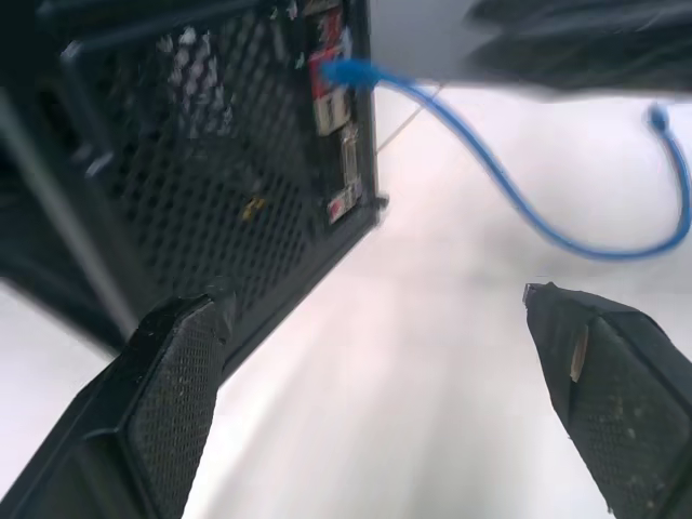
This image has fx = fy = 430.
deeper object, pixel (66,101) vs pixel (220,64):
pixel (220,64)
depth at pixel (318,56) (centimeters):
20.9
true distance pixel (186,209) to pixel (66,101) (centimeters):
5.7
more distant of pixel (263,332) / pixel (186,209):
pixel (263,332)
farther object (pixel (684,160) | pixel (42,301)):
pixel (684,160)
